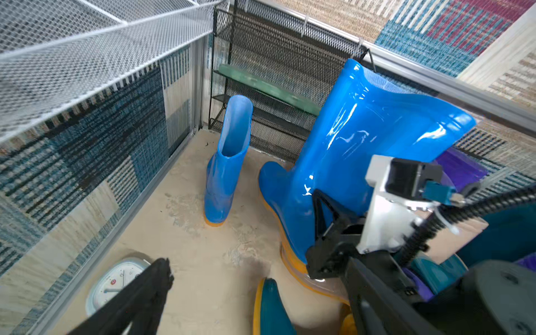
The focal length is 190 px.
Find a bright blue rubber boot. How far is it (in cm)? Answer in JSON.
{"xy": [224, 166], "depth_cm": 28.0}
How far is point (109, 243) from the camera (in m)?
0.397
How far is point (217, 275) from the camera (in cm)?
40.5
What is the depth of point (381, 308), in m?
0.068
